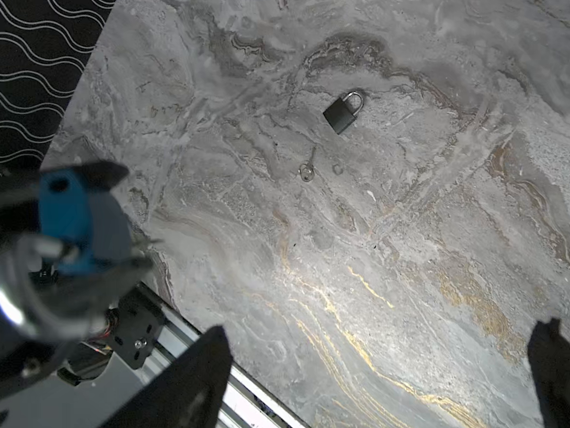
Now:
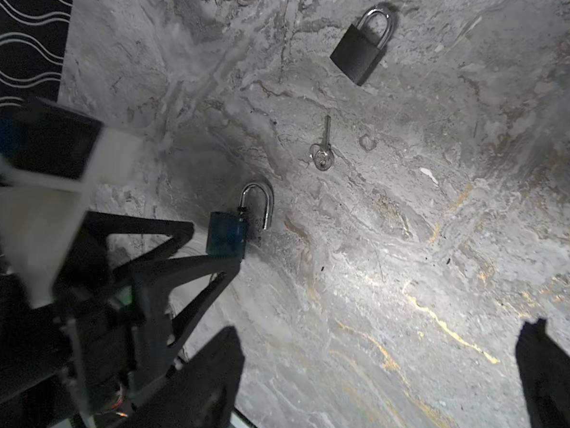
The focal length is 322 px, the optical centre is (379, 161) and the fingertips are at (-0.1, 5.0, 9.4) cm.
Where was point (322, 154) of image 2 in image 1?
[307, 171]
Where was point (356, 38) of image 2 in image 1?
[341, 106]
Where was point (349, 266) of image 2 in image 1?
[313, 245]
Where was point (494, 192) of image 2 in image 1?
[405, 211]
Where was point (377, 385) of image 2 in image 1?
[320, 321]
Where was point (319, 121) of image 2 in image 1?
[308, 150]
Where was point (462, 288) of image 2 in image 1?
[380, 263]
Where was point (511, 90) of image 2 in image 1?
[422, 156]
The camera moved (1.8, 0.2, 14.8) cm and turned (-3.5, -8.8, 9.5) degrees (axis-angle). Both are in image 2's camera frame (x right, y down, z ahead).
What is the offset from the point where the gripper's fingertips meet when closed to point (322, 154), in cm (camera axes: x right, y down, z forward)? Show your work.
In image 1: (307, 171)
Lens distortion: small
Without the rotation = (307, 171) rotated by (3.5, 8.8, -9.5) degrees = (358, 159)
Parallax in x = 358 − 322 = 36 px
Pixels from centre = 358 − 379 = -21 px
Depth = (focal length × move right − pixels from centre × move ahead) ÷ parallax = (322 × 1.8 − (-21) × 14.8) ÷ 36 = (579.6 − (-310.8)) ÷ 36 = 890.4 ÷ 36 = 24.7 cm
Right of the camera = (x − centre x) × depth ÷ focal length = (322 − 379) × 24.7 ÷ 322 = -4.4 cm
Down from the camera = (y − centre y) × depth ÷ focal length = (154 − 161) × 24.7 ÷ 322 = -0.5 cm
From the fingertips = (right, down, depth) − fingertips = (-4.4, -0.5, 24.7) − (-0.1, 5.0, 9.4) = (-4.3, -5.5, 15.3) cm
Between the fingers? no
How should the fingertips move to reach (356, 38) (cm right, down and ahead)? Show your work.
In image 1: (341, 106)
Lens distortion: small
Without the rotation = (341, 106) rotated by (3.5, 8.8, -9.5) degrees = (380, 89)
Parallax in y = 89 − 38 = 51 px
Pixels from centre = 89 − 161 = -72 px
Depth = (focal length × move down − pixels from centre × move ahead) ÷ parallax = (322 × 0.2 − (-72) × 14.8) ÷ 51 = (64.4 − (-1065.6)) ÷ 51 = 1130 ÷ 51 = 22.2 cm
Right of the camera ≈ -1.6 cm
Down from the camera ≈ -7.9 cm
From the fingertips = (right, down, depth) − fingertips = (-1.6, -7.9, 22.2) − (-0.1, 5.0, 9.4) = (-1.5, -12.9, 12.8) cm
Between the fingers? no
